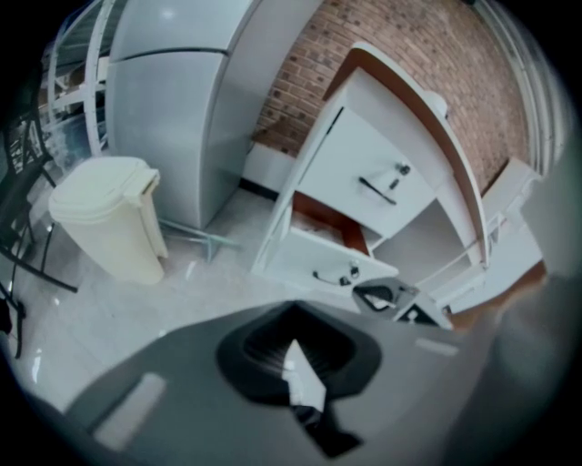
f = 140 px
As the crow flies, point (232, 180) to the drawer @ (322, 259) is 0.73 metres.
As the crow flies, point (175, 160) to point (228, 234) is 0.43 metres.
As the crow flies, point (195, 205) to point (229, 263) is 0.29 metres.
